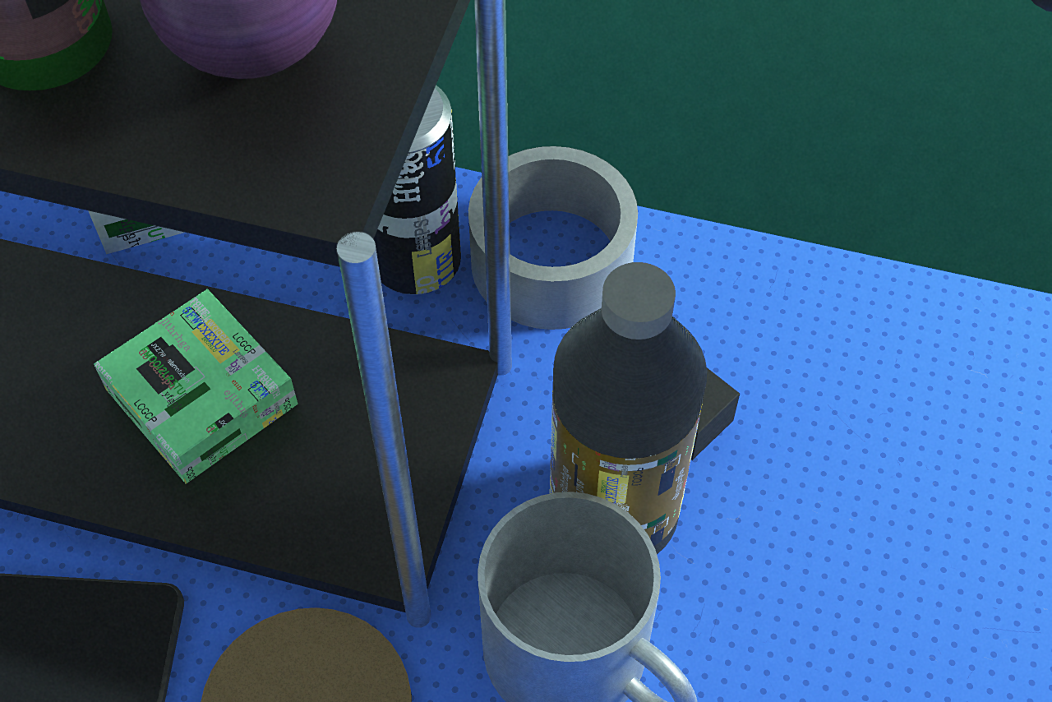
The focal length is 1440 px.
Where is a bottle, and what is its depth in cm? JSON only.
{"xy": [629, 401], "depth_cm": 61.6}
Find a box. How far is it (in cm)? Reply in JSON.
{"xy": [196, 385], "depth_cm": 75.4}
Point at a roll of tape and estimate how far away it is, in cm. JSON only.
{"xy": [569, 193], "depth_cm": 85.1}
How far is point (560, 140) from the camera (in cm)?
136.6
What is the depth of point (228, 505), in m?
0.75
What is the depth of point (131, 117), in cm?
49.2
